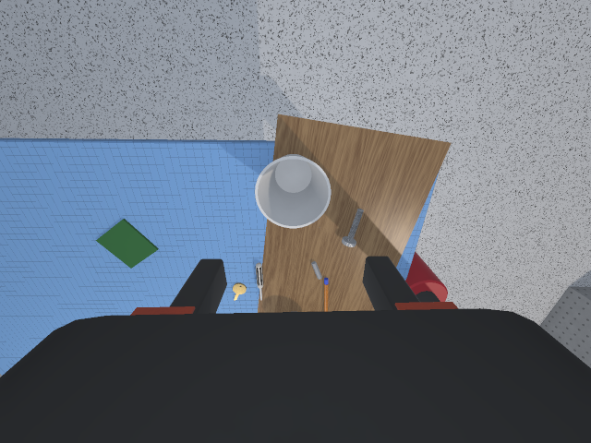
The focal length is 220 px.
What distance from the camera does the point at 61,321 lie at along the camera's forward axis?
0.472 meters

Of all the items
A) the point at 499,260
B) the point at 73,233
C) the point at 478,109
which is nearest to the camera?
the point at 73,233

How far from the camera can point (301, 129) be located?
0.304 meters

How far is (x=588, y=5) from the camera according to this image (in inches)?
28.16

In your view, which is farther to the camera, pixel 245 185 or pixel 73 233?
pixel 73 233

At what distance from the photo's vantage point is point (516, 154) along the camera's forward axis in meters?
0.926

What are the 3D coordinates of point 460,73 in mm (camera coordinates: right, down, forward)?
(596, -536, 797)

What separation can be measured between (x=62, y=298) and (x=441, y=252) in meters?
1.417

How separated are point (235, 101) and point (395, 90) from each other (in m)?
0.603

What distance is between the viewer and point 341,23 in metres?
0.733

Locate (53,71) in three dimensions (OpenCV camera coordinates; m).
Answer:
(-0.867, -0.537, 0.789)

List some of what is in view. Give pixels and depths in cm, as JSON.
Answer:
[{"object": "cup", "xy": [293, 191], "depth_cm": 34.0}, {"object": "key", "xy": [239, 289], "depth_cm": 43.0}, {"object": "bolt", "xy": [349, 238], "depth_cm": 36.4}, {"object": "tile", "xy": [126, 244], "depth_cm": 38.2}, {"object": "pen", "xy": [326, 293], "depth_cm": 42.9}, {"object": "screwdriver", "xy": [259, 278], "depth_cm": 40.6}]

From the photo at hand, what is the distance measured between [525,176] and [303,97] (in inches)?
40.52

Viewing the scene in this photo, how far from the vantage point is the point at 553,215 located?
1.054 metres

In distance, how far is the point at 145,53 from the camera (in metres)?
0.766

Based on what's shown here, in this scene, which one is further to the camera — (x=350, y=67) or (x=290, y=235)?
(x=350, y=67)

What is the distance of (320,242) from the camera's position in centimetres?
38.6

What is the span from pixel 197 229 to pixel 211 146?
14.3cm
